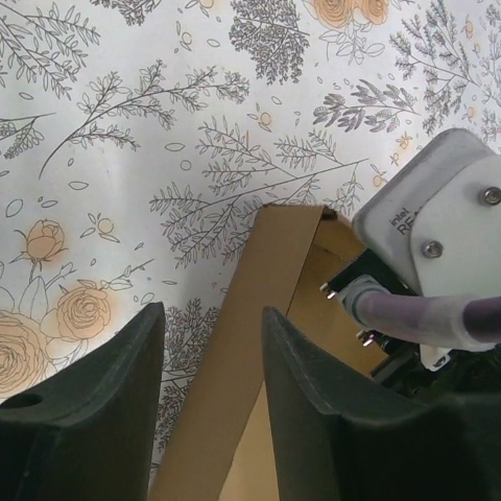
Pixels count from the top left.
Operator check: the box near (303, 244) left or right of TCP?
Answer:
Right.
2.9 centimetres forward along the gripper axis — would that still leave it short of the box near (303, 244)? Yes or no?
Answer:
Yes.
